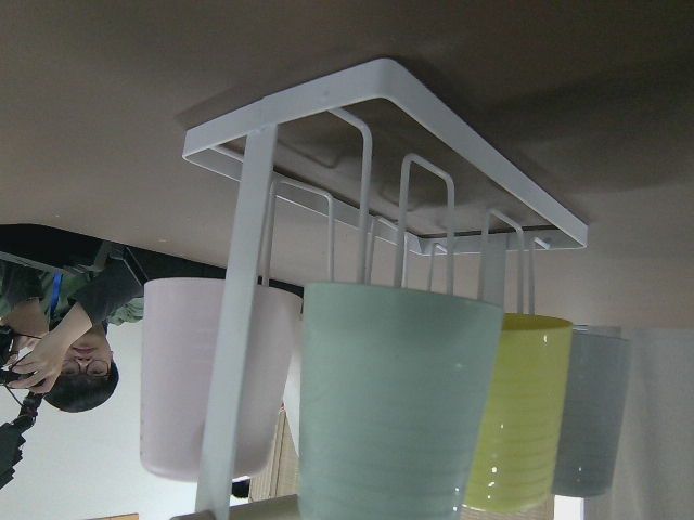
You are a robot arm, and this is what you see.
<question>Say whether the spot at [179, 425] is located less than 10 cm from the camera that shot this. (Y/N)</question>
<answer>N</answer>
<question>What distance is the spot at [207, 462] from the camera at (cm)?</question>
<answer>I'd say 19.5 cm.</answer>
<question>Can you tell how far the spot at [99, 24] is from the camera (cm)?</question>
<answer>17.5 cm or so.</answer>
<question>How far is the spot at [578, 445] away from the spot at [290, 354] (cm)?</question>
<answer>I'd say 15.2 cm.</answer>
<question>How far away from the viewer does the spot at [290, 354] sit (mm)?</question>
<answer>Roughly 247 mm from the viewpoint.</answer>
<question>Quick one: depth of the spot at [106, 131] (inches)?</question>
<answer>Roughly 10.6 in.</answer>
